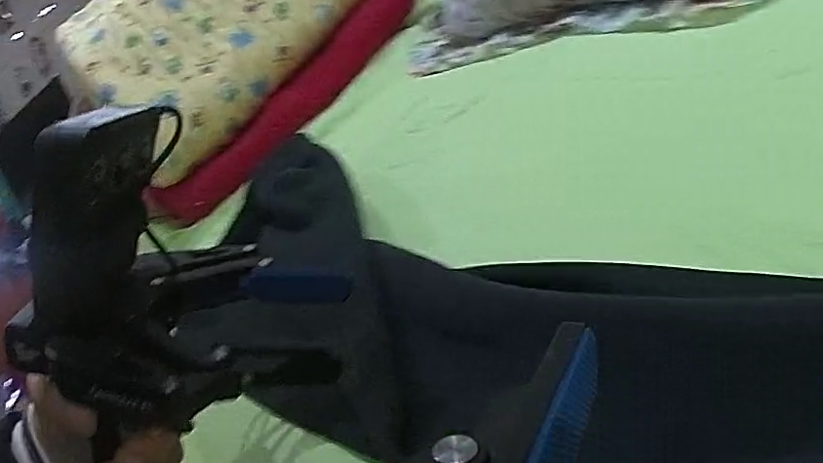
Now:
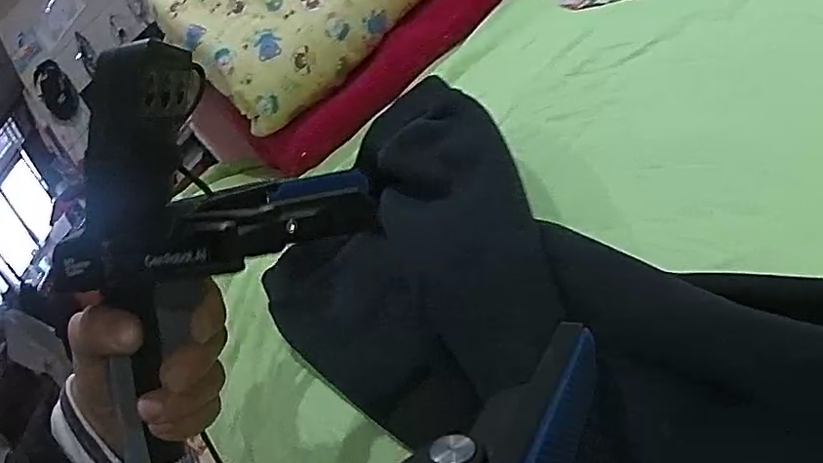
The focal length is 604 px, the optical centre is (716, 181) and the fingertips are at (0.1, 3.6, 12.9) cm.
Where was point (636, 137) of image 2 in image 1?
[452, 180]
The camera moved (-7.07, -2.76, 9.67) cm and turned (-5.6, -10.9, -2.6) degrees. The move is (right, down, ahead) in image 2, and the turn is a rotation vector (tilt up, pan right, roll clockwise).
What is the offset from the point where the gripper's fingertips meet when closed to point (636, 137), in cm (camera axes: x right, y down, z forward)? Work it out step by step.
Match in image 1: (452, 180)
Lens distortion: too large to triangulate
Estimated depth ≈ 38.4 cm
Right of the camera = (x − centre x) × depth ÷ focal length = (636 − 716) × 38.4 ÷ 604 = -5.1 cm
Down from the camera = (y − centre y) × depth ÷ focal length = (137 − 181) × 38.4 ÷ 604 = -2.8 cm
Offset = (right, down, depth) − fingertips = (-5.1, -2.8, 38.4) − (0.1, 3.6, 12.9) = (-5.2, -6.4, 25.5) cm
Between the fingers? no
